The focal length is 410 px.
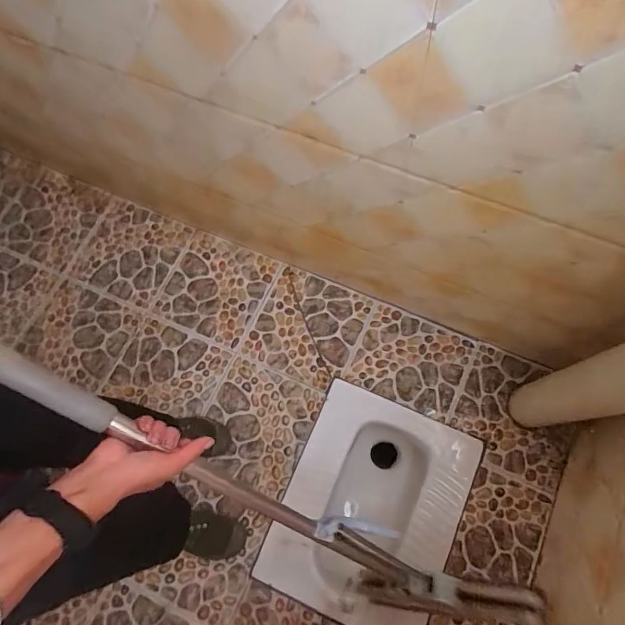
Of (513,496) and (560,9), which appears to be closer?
(560,9)

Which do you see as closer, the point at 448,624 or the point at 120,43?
the point at 120,43

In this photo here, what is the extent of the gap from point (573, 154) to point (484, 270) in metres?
0.329

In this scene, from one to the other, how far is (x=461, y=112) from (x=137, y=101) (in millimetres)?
642

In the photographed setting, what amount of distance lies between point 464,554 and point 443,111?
3.199 feet

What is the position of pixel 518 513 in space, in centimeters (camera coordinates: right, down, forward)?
(51.8, 50.2, 95.6)

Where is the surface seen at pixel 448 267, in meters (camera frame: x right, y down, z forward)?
(0.288, -0.094, 0.835)

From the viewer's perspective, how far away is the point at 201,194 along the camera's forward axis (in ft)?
3.704

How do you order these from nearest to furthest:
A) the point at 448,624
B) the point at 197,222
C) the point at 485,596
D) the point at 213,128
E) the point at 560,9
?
the point at 560,9, the point at 485,596, the point at 213,128, the point at 448,624, the point at 197,222

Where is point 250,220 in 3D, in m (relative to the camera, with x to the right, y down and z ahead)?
(-0.158, -0.241, 1.105)

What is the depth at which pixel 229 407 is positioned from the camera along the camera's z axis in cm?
114.2

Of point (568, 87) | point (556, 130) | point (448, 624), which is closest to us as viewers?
point (568, 87)

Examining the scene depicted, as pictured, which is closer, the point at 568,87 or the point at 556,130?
the point at 568,87

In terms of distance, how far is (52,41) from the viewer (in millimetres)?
787

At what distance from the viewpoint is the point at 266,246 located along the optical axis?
3.995ft

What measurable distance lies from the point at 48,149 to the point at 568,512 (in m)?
1.732

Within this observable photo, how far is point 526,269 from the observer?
2.332ft

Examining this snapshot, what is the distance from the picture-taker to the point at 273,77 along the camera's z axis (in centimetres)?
59.2

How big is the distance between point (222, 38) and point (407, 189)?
0.337 m

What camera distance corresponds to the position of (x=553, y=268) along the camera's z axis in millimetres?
671

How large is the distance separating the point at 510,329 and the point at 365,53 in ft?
2.349

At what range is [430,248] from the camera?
0.806 meters

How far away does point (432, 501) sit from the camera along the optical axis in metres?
1.007
